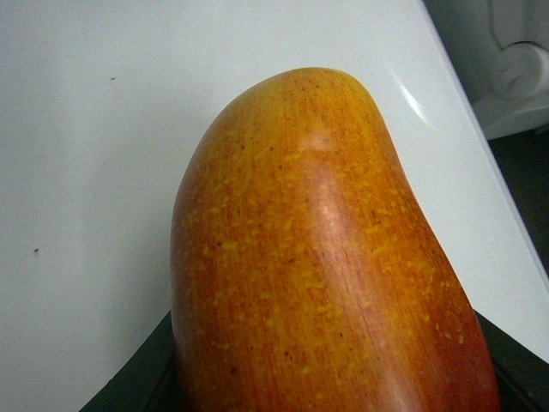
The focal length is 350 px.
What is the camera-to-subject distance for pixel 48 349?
0.339 feet

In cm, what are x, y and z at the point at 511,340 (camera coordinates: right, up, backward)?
(4.8, -2.7, -7.3)

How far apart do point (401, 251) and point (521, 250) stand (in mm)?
149

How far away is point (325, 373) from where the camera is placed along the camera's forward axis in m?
0.05

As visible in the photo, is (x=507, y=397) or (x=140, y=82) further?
(x=140, y=82)

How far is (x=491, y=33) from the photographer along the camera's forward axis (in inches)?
7.75

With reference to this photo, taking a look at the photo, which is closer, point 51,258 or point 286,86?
point 286,86

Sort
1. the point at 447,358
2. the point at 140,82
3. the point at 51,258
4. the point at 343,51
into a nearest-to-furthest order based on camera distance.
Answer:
the point at 447,358, the point at 51,258, the point at 140,82, the point at 343,51

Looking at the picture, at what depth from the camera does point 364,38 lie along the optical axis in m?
0.18

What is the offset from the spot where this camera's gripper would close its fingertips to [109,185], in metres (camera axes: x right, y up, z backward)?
(-0.071, 0.032, -0.021)

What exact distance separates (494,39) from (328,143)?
19.6cm

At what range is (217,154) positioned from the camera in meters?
0.07

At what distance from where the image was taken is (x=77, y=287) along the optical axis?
110 mm

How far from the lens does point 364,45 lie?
7.00 inches

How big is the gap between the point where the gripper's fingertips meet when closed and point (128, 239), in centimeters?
6.6

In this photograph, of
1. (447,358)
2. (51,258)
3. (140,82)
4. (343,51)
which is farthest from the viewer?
(343,51)

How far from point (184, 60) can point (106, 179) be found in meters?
0.06

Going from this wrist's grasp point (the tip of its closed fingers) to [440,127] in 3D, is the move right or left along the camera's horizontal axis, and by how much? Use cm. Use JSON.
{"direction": "right", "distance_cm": 7.2}

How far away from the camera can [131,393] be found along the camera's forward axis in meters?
0.06

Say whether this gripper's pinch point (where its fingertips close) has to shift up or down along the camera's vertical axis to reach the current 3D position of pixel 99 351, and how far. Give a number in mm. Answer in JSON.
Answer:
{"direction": "down", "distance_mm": 21}

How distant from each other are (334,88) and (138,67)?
0.10 m

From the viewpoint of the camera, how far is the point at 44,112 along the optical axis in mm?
122

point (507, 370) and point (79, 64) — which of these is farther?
point (79, 64)

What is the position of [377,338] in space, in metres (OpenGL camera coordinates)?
(0.014, -0.019, -0.053)

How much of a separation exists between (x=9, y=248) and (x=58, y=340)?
34mm

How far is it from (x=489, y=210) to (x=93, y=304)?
177mm

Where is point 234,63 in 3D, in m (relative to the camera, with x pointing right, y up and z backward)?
(-0.022, 0.065, -0.149)
